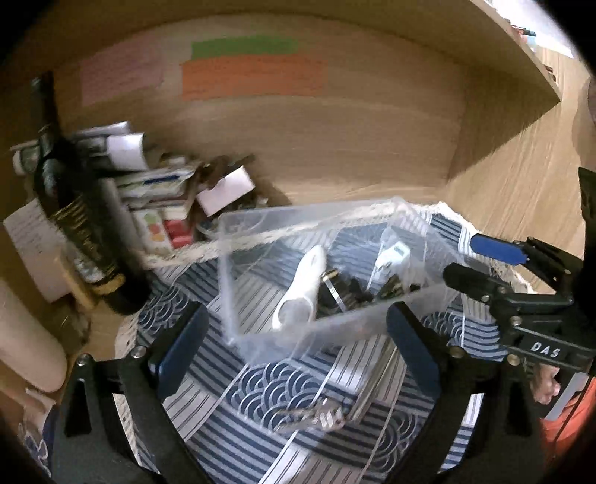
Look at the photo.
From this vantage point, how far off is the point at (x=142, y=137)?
17.2 cm

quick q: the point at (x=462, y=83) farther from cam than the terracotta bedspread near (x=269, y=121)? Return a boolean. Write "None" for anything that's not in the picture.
None

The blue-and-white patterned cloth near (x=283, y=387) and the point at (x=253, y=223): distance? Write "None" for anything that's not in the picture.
19.2 cm

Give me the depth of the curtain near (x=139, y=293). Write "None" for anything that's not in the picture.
None

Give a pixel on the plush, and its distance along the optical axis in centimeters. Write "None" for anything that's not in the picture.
None

